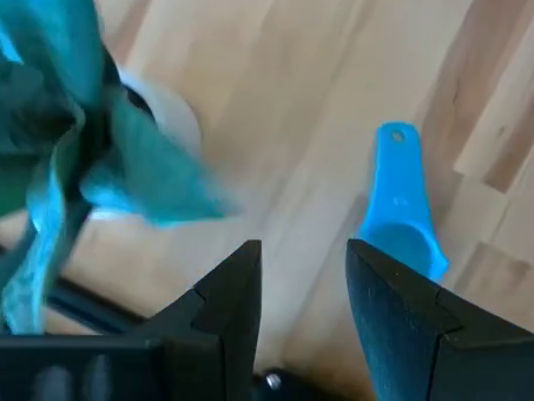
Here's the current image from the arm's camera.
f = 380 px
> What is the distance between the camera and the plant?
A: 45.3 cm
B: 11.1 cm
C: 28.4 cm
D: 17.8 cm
D
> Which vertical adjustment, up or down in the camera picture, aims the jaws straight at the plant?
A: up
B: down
A
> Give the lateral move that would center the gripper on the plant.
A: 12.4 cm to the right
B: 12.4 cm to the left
B
